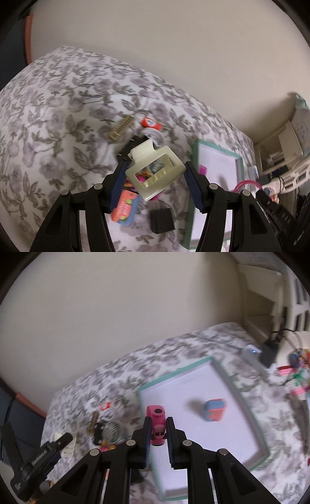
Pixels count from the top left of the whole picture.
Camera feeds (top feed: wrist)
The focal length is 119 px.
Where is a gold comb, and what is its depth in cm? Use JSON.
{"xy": [122, 129], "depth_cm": 26.5}
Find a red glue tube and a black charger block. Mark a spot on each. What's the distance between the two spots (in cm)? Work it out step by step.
Red glue tube: at (151, 123), depth ≈ 30.0 cm
Black charger block: at (162, 220), depth ≈ 17.9 cm
Gap in the image plane ≈ 19.1 cm
Depth gap = 30.0 - 17.9 = 12.1 cm
Distance = √(gap in the image plane² + depth gap²) = √(19.1² + 12.1²) = 22.6 cm
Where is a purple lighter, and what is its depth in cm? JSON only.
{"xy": [202, 170], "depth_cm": 29.1}
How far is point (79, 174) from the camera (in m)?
0.195
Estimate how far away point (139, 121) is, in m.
0.313
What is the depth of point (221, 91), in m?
0.427
